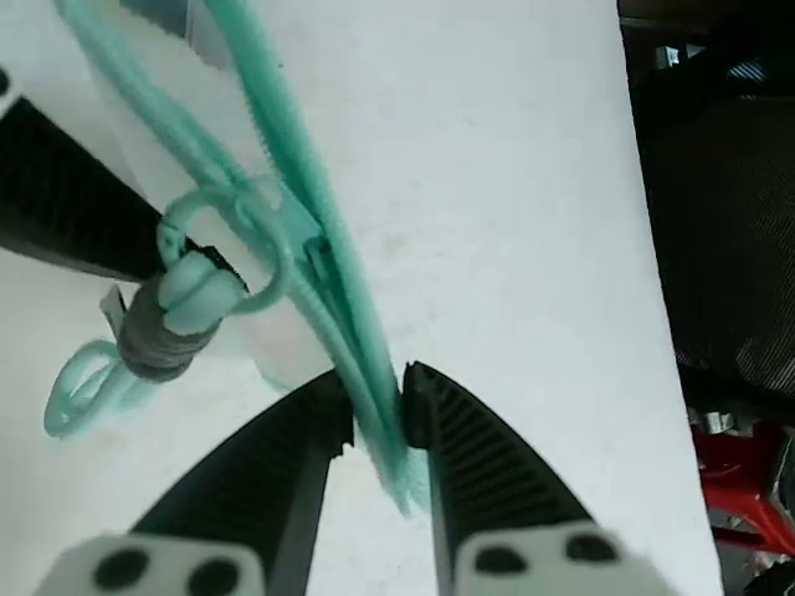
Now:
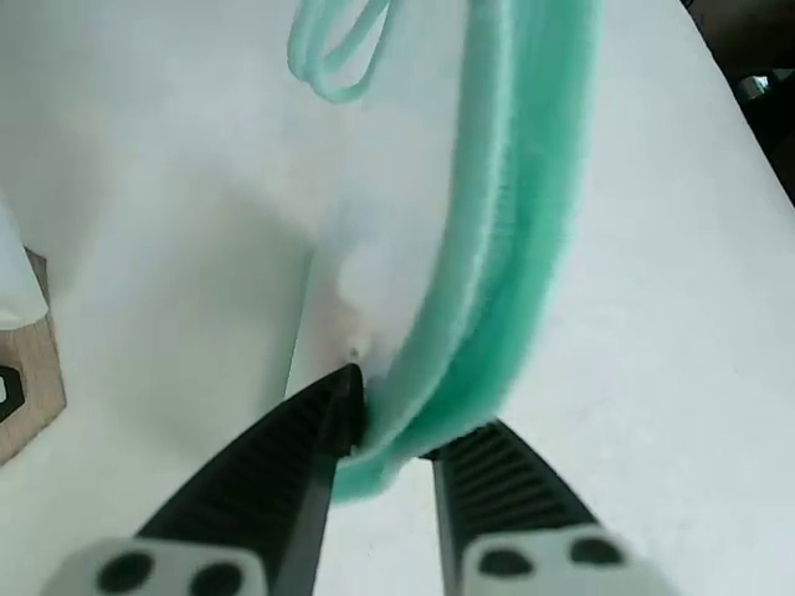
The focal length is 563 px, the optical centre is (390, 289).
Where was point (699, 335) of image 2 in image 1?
[515, 299]
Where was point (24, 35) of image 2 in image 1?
out of view
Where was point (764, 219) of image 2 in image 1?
[598, 210]
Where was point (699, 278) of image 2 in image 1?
[528, 251]
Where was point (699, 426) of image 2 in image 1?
[494, 371]
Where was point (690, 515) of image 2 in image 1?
hidden
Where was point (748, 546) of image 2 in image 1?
hidden
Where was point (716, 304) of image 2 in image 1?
[536, 275]
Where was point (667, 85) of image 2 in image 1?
[550, 71]
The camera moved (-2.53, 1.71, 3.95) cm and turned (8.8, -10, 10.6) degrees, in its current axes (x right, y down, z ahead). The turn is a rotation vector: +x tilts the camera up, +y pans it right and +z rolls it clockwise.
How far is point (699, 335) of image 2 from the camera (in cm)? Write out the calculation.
Same point in image 1: (515, 299)
Lens distortion: small
Corrected for the turn = (515, 299) rotated by (-8.8, 10, -10.6) degrees = (633, 355)
Disparity in x = 633 - 699 = -66 px
Pixels from centre = 633 - 390 = 243 px
Depth = (focal length * move right - pixels from centre * move ahead) / disparity = (563 * (-2.53) - 243 * 3.95) / (-66) = (-1424.39 - 959.85) / (-66) = -2384.24 / (-66) = 36.1 cm
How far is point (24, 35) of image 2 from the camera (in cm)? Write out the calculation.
Same point in image 1: out of view, so can't triangulate
Depth by eye: about 27.2 cm
